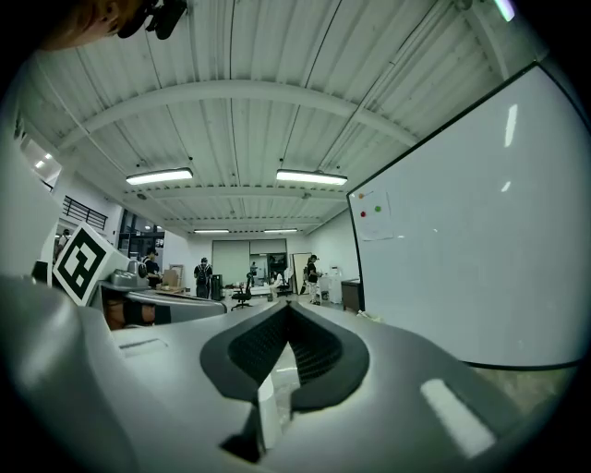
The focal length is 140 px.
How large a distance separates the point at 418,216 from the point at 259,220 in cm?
439.1

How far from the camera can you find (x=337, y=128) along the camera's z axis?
155.9 cm

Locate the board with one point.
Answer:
(462, 260)

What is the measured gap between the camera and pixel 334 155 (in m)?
2.080

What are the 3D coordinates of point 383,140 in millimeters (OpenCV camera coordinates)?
(1411, -1450, 1715)

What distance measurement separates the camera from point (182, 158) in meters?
1.671

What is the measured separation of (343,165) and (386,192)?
2072mm

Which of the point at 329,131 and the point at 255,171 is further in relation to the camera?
the point at 255,171

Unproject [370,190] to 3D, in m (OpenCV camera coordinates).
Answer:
(0.438, -0.242, 0.711)

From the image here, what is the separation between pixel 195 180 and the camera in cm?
225.6

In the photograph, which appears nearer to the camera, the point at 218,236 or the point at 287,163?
the point at 287,163

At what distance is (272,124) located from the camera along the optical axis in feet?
4.751

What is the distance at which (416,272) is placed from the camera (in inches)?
18.44

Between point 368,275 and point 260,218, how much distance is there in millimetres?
4188

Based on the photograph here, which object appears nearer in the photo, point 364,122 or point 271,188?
point 364,122

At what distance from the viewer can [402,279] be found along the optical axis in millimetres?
532

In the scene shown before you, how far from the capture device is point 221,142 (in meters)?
1.589

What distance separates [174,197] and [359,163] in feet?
12.094
